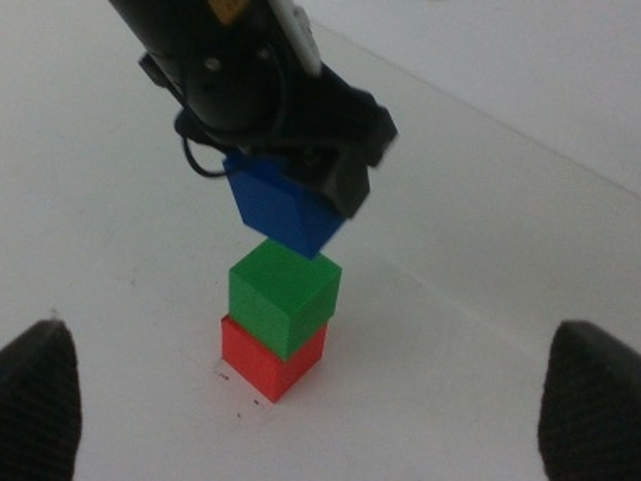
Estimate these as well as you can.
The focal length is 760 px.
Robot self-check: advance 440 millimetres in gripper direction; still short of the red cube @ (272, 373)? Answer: Nope
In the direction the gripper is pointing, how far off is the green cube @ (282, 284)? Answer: 307 millimetres along the approach axis.
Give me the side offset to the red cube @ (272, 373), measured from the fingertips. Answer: That's 7 millimetres to the left.
